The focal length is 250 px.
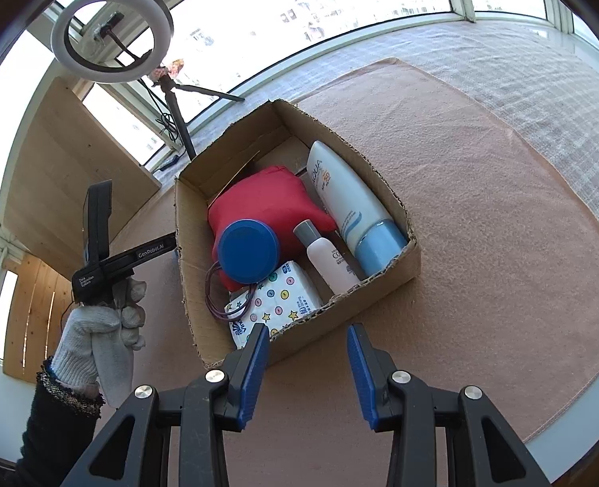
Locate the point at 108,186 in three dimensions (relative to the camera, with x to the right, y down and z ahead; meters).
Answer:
(-0.198, -0.065, 0.194)

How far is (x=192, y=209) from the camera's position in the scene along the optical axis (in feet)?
0.919

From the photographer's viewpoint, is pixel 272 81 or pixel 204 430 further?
pixel 272 81

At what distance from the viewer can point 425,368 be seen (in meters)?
0.139

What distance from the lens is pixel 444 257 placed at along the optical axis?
16.8 centimetres

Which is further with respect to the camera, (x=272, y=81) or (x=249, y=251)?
(x=272, y=81)

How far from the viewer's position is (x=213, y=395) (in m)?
0.064

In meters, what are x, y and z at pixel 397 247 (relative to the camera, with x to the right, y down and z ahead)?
(0.060, 0.002, 0.143)

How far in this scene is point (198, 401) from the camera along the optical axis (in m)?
0.059

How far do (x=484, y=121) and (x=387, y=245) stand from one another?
0.225 metres

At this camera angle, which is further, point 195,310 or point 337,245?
point 337,245

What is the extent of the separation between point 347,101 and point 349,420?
379 millimetres

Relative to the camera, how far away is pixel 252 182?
240mm

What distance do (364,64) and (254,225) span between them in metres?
0.401

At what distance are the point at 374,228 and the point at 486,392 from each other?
5.64 inches

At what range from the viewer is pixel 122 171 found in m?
0.423

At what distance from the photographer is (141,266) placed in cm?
37.3

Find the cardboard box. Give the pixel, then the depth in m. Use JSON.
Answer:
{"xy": [389, 269], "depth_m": 0.122}
